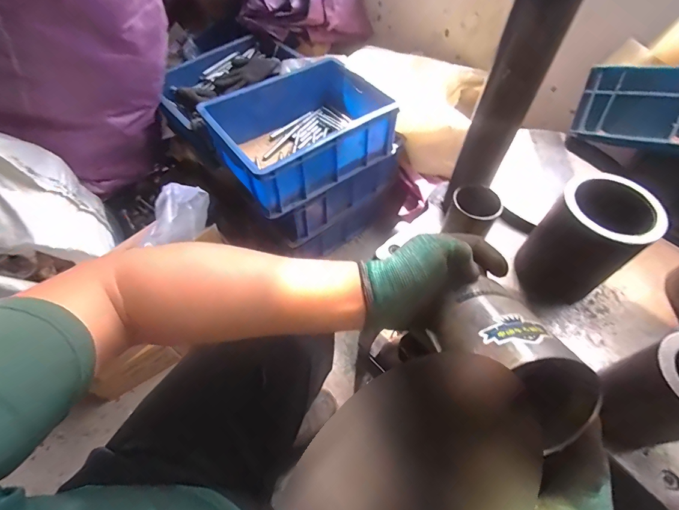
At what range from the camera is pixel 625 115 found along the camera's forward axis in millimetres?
607

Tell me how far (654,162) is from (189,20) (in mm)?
1455

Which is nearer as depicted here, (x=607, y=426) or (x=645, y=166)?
(x=607, y=426)

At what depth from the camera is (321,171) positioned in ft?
2.649

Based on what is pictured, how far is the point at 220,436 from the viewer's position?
1.371 feet

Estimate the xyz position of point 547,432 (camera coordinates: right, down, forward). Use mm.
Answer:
(162, 139, 277)

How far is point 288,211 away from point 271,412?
1.589 feet

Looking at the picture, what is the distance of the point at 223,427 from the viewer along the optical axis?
1.379ft

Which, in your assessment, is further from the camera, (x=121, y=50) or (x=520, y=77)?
(x=121, y=50)

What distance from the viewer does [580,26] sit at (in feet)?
2.753

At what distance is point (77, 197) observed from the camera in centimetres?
81.3

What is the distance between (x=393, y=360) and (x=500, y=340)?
62.0cm

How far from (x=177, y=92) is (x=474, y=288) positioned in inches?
36.95

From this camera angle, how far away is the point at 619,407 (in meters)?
0.405

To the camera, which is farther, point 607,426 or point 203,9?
point 203,9

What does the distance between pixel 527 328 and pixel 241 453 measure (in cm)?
35.2

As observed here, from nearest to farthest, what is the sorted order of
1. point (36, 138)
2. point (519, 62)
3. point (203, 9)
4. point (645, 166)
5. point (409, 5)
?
1. point (519, 62)
2. point (645, 166)
3. point (36, 138)
4. point (409, 5)
5. point (203, 9)

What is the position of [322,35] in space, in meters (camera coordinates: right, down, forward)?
(-0.052, -0.667, 1.077)

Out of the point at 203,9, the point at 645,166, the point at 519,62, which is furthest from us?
the point at 203,9

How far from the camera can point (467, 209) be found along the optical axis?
1.690 feet

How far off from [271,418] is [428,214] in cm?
40.6

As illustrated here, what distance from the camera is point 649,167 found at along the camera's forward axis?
694 millimetres

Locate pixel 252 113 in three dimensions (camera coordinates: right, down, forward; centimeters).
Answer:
(-22.7, -36.5, 91.7)
